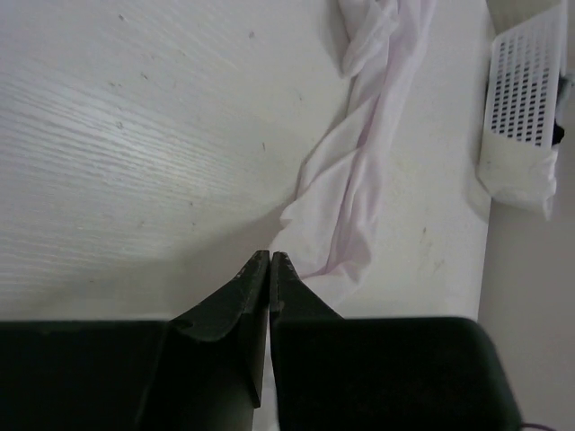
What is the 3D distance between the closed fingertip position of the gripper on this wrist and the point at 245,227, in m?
0.067

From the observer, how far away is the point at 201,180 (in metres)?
0.187

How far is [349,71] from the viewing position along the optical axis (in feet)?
0.912

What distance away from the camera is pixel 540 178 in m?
0.519

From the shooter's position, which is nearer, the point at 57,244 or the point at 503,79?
the point at 57,244

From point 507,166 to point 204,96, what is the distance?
22.23 inches

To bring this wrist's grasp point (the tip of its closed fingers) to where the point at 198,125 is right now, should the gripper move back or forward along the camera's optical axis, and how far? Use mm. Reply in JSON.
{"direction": "forward", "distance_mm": 33}

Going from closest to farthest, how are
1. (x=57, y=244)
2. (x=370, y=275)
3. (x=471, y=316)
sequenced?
(x=57, y=244) → (x=370, y=275) → (x=471, y=316)

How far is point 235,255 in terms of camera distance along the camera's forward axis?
20.9 centimetres

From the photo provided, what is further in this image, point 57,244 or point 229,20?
point 229,20

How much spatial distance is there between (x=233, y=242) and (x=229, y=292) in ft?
0.360

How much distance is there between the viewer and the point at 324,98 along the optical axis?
0.862 feet

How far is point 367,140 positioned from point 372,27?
8.4 cm

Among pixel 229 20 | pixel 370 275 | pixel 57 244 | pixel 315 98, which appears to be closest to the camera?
pixel 57 244

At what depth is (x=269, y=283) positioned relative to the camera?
111 millimetres

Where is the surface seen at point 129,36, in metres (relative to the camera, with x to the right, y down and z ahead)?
(-0.067, -0.081, 0.153)

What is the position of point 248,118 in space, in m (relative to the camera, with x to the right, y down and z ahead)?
(-0.019, -0.061, 0.208)

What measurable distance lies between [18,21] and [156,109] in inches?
2.23

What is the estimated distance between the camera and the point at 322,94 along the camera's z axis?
26.1 cm

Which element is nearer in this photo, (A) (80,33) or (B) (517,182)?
(A) (80,33)

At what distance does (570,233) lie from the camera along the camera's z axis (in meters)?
0.680

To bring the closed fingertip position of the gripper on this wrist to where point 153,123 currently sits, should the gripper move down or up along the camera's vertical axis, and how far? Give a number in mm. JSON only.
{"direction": "up", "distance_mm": 62}

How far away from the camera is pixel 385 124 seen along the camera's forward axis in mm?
293

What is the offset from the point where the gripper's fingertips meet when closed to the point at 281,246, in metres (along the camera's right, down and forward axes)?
(0.005, 0.000, 0.080)

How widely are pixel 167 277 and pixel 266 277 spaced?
8.0cm

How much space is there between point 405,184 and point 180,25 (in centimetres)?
29.2

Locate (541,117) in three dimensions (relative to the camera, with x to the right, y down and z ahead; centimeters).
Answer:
(40.6, -16.1, 54.1)
